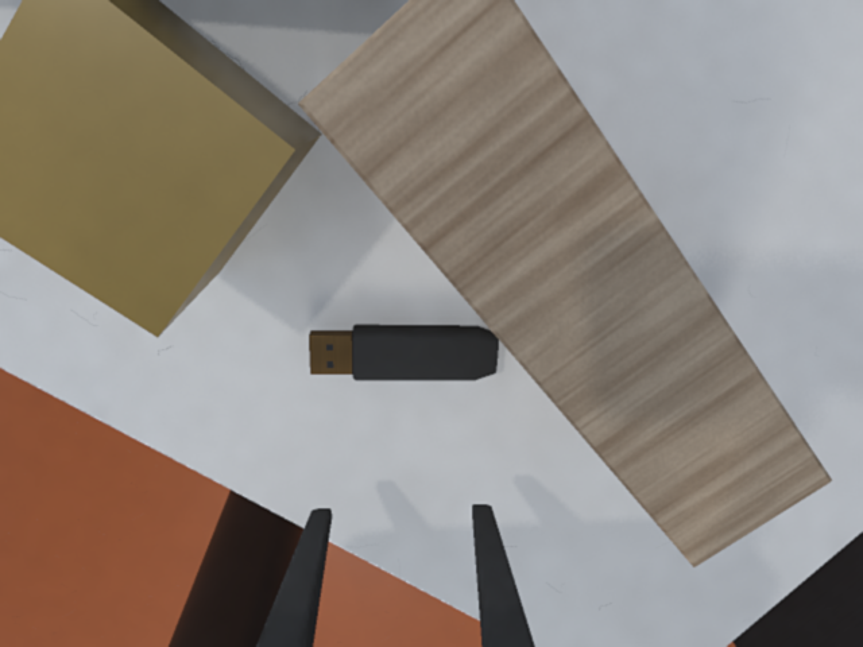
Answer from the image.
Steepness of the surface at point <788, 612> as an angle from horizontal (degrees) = 90 deg
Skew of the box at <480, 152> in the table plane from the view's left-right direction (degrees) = 51 deg
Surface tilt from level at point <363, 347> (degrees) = 1 deg
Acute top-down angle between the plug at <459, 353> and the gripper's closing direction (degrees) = 4 deg
